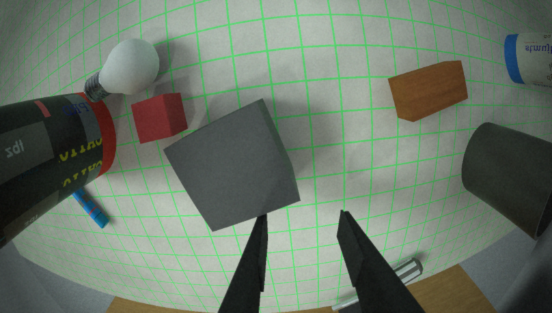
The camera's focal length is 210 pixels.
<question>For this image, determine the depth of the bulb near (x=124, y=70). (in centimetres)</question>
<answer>8.0</answer>
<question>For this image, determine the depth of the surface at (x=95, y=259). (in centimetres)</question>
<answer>15.9</answer>
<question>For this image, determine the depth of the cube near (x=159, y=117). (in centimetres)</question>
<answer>9.5</answer>
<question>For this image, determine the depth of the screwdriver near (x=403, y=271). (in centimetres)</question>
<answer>14.4</answer>
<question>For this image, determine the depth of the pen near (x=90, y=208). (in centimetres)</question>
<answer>12.8</answer>
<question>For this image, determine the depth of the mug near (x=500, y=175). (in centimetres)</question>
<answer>8.7</answer>
